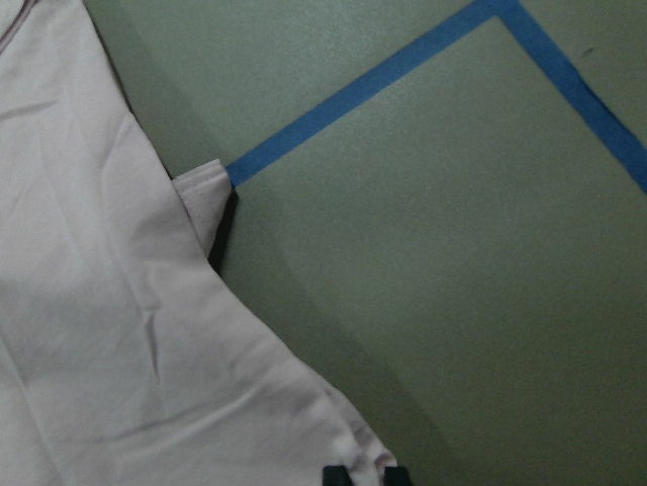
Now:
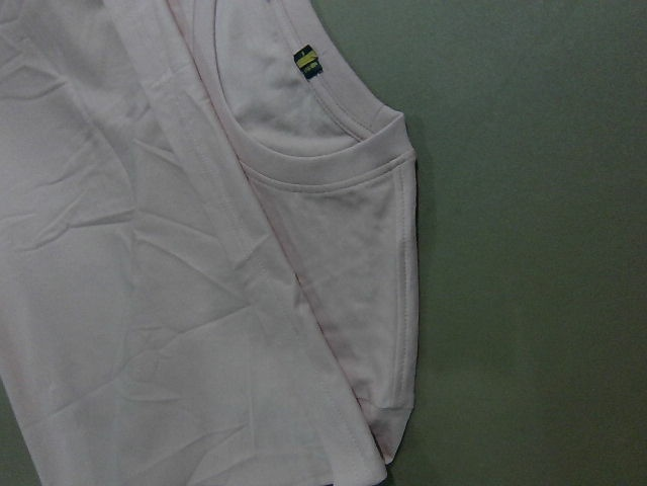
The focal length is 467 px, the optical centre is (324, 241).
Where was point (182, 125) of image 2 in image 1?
out of view
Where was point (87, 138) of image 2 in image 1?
out of view
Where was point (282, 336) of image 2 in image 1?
out of view
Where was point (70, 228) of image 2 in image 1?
out of view
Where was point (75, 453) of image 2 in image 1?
out of view
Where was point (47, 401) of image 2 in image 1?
out of view
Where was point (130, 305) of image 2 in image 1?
out of view
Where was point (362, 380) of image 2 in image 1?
out of view
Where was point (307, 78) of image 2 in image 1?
out of view
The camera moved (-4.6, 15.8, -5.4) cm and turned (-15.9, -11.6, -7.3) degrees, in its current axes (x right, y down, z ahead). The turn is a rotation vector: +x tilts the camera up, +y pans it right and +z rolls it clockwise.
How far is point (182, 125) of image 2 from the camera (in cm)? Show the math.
Match in image 1: out of view, so can't triangulate
Depth ≈ 29.8 cm
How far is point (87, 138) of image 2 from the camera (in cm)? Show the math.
Match in image 1: out of view, so can't triangulate
Depth ≈ 33.3 cm
